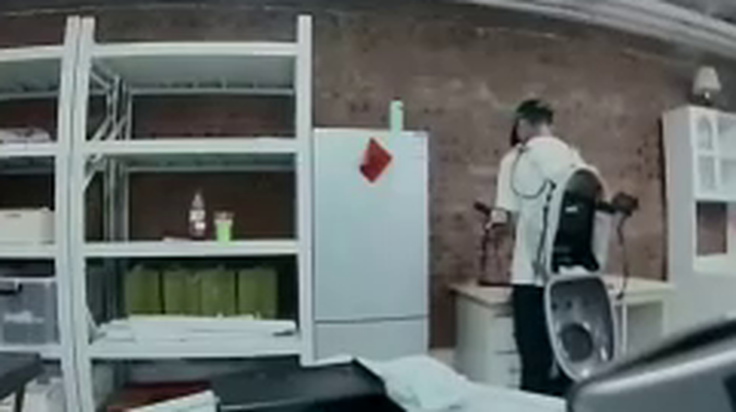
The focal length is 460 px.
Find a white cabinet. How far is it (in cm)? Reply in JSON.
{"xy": [374, 242], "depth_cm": 204.8}
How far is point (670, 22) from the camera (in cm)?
284.8
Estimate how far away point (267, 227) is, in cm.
256.9
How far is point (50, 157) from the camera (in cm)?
177.8
